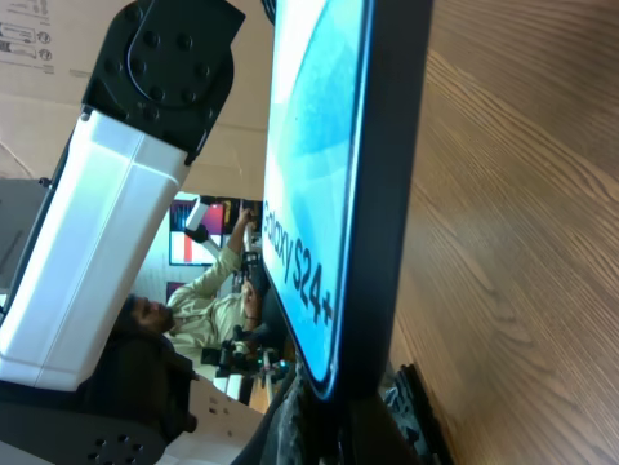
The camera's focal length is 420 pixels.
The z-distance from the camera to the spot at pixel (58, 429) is 0.277 metres.
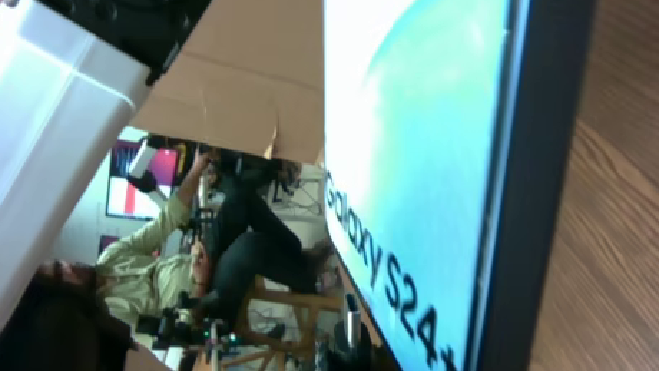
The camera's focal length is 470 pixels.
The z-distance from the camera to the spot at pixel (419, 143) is 0.062 metres.
